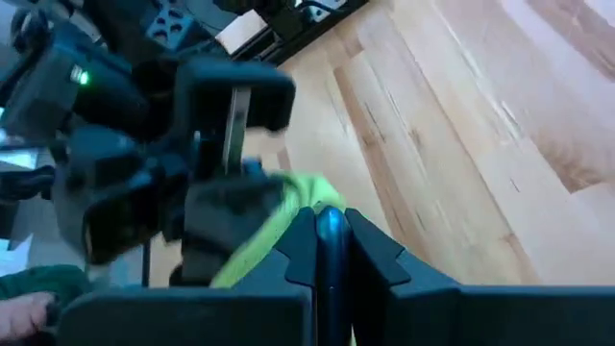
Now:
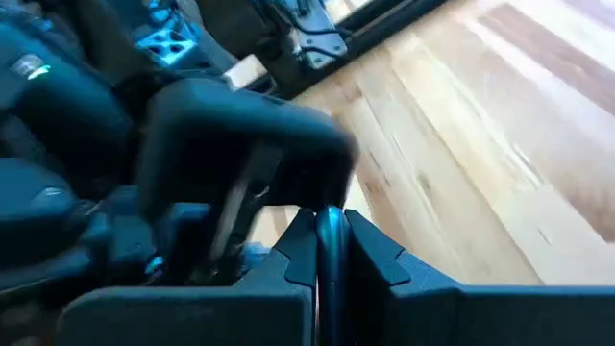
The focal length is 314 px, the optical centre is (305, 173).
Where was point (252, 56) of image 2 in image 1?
[253, 11]
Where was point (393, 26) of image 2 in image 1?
out of view
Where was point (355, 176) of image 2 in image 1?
[353, 131]
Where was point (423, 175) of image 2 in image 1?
[415, 130]
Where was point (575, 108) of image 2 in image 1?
[564, 62]
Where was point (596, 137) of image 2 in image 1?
[578, 93]
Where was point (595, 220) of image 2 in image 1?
[562, 173]
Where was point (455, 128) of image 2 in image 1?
[448, 83]
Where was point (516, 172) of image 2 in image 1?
[500, 127]
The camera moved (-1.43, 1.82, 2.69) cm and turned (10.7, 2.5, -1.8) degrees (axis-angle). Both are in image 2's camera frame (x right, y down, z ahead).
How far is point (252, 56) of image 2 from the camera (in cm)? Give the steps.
Match in image 1: (253, 11)
Lens distortion: small
Without the rotation = (253, 11) rotated by (-10.7, -2.5, 1.8) degrees = (247, 77)
Disparity in y = 77 - 56 = 21 px
Pixels from centre = 77 - 173 = -96 px
Depth = (focal length * move down - pixels from centre * move ahead) / disparity = (314 * 1.82 - (-96) * 2.69) / 21 = (571.48 - (-258.24)) / 21 = 829.72 / 21 = 39.5 cm
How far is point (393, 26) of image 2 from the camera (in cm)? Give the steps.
Match in image 1: out of view, so can't triangulate
Depth: about 41.8 cm
